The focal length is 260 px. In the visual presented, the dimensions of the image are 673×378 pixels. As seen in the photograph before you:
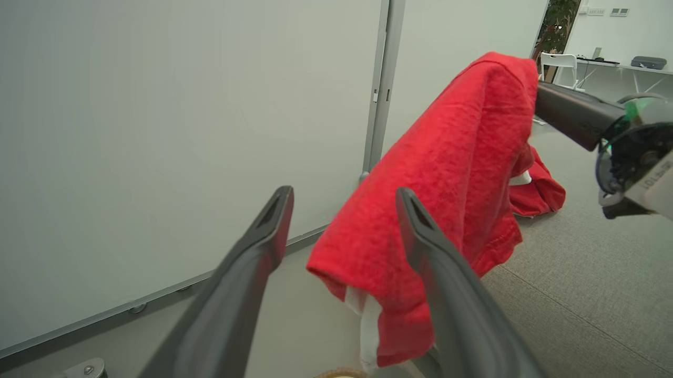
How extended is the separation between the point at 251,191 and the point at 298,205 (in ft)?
0.508

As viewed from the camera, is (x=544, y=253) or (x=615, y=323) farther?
(x=544, y=253)

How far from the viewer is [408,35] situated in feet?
2.381

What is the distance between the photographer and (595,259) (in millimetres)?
361

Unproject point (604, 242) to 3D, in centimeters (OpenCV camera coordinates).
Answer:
(42.4, 10.0, 38.6)

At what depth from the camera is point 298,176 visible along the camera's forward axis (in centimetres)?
69.6

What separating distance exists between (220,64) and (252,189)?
11.15 inches

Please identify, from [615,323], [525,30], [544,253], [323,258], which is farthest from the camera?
[525,30]

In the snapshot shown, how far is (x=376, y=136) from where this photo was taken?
82.1 centimetres

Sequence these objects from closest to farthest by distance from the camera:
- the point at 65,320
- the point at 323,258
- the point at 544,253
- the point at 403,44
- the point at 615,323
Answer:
the point at 323,258
the point at 615,323
the point at 544,253
the point at 65,320
the point at 403,44

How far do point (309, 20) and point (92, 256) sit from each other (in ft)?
2.129

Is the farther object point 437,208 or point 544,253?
point 544,253

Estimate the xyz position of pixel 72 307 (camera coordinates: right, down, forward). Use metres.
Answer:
(-0.537, 0.259, 0.476)

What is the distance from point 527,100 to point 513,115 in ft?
0.039

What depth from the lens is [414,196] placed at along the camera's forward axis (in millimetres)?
98

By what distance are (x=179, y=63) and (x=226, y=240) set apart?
16.14 inches

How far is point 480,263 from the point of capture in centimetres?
18.2

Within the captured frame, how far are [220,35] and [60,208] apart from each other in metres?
0.409

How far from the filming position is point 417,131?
0.140 meters

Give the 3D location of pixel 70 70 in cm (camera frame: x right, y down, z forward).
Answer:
(-39.8, -16.3, 35.2)

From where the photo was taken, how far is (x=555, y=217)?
0.441 meters

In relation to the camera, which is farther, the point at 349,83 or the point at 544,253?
the point at 349,83

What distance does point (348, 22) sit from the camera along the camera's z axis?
60.2 cm
